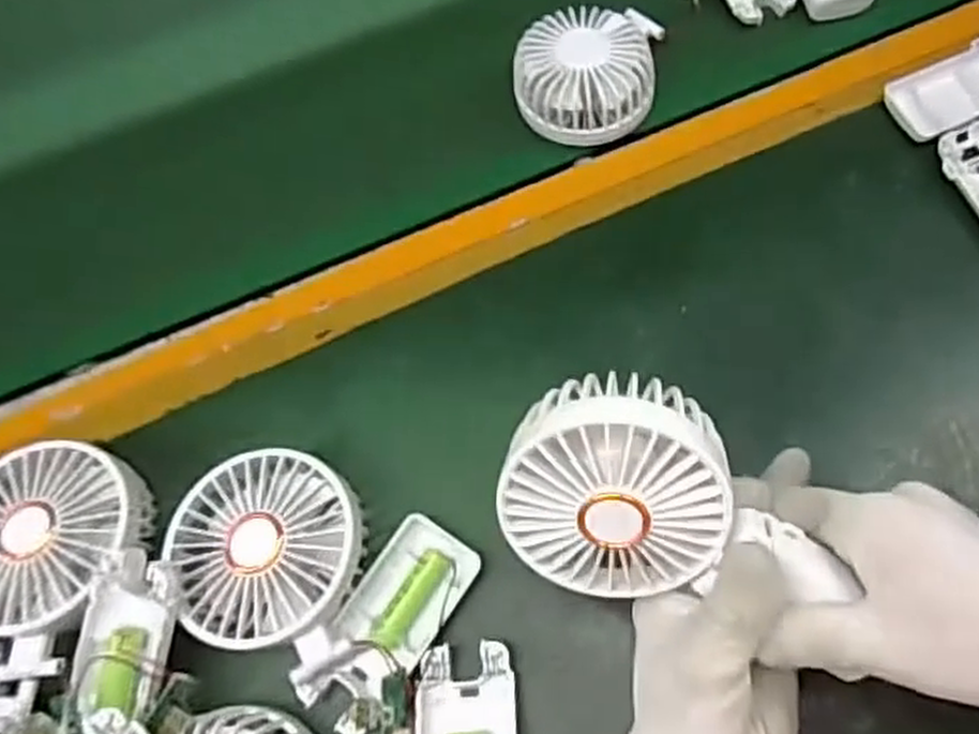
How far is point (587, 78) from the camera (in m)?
0.506
